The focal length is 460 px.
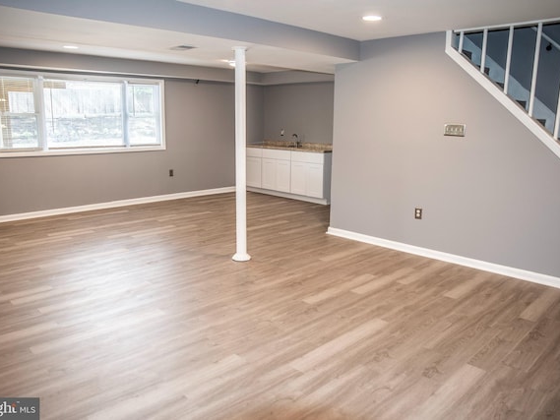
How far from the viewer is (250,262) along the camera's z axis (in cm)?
465

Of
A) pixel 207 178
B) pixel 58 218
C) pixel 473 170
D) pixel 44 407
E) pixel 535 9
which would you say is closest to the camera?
pixel 44 407

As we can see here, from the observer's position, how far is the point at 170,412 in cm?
225

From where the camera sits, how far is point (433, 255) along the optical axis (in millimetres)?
4887

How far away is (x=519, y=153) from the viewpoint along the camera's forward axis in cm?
417

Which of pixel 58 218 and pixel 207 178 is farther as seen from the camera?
pixel 207 178

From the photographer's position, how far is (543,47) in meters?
4.94

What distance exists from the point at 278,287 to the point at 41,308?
1.85m

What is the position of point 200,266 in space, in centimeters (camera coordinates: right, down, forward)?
(-78, 55, 450)

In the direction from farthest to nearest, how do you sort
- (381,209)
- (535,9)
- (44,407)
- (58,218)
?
(58,218) > (381,209) > (535,9) > (44,407)

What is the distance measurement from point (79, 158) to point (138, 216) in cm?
130

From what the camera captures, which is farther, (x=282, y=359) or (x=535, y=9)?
(x=535, y=9)

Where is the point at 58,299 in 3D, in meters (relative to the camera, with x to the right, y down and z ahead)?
(-1.75, 0.71, 3.65)

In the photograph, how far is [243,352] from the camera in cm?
286

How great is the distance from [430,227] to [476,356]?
2216mm

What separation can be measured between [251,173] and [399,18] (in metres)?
5.08

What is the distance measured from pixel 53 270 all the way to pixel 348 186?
3323mm

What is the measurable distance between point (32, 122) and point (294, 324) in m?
5.22

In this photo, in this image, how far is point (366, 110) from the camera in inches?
206

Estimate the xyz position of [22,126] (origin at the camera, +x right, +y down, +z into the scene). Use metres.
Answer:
(-3.57, -1.16, 6.38)

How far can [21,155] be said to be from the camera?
20.7ft

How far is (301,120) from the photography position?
8.50 meters
